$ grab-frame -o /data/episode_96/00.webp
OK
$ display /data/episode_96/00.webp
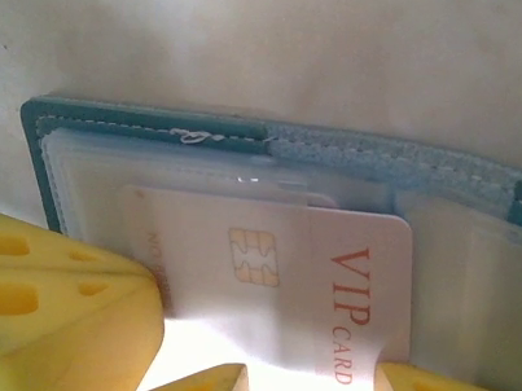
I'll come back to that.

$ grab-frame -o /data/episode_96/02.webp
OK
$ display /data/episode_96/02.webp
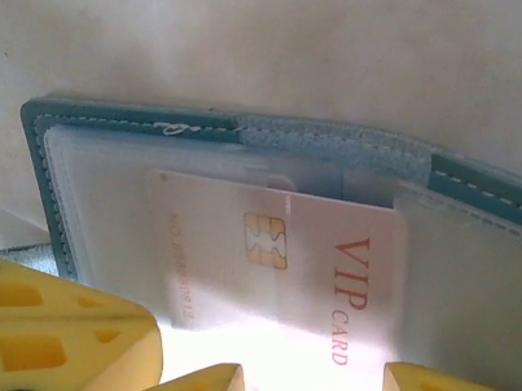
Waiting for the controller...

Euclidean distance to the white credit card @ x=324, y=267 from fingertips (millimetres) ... 22
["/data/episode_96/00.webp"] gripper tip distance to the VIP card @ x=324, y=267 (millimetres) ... 24
